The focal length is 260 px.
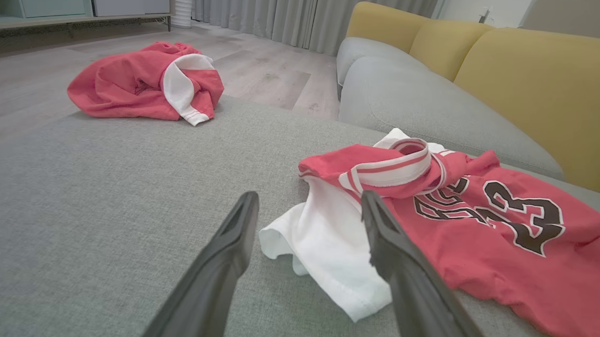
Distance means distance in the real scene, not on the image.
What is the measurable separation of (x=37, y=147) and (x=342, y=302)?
31.0cm

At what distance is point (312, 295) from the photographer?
16.5cm

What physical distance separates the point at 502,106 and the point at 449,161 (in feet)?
3.353

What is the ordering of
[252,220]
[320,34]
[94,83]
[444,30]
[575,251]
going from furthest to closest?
[320,34] > [444,30] > [94,83] > [575,251] > [252,220]

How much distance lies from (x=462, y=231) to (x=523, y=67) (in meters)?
1.129

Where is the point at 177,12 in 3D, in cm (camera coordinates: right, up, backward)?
(-125.8, 161.6, -272.6)

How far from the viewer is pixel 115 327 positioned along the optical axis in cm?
13.4

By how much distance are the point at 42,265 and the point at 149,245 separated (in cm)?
5.9

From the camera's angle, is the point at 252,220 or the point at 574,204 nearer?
the point at 252,220

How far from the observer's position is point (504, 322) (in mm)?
169

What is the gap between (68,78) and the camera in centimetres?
124.1

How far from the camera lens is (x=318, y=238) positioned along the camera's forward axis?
18.5 centimetres

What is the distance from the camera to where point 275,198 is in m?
0.230

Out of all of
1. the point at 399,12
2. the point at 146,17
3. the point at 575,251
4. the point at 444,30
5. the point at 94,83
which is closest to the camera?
the point at 575,251

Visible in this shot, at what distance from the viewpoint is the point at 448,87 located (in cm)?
106.3

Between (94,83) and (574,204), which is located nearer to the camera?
(574,204)

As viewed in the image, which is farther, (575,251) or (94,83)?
(94,83)

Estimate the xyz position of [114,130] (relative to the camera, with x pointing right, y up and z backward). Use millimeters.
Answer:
(-202, 41, -287)

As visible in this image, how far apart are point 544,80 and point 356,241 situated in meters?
1.074

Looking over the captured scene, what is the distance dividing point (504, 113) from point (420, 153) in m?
1.081

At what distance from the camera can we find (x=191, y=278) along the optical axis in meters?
0.066

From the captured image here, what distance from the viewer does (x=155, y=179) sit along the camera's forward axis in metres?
0.227

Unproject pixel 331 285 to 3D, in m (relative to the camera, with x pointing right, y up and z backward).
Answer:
(0.019, -0.071, -0.153)
